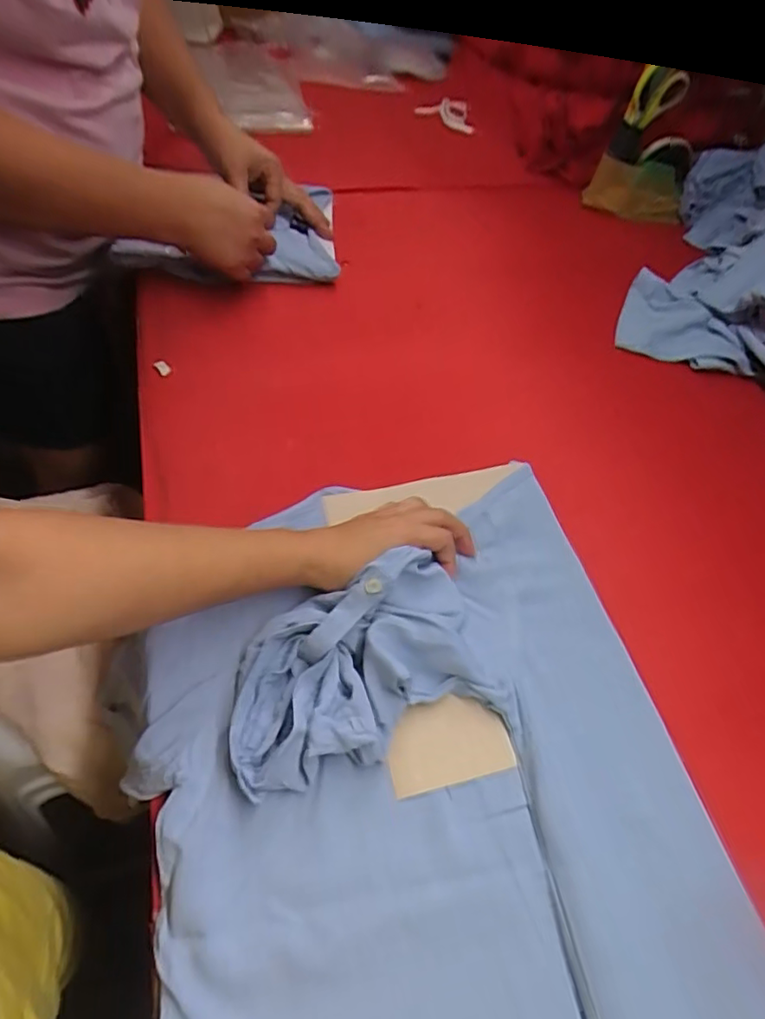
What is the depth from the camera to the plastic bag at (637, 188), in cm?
87.7
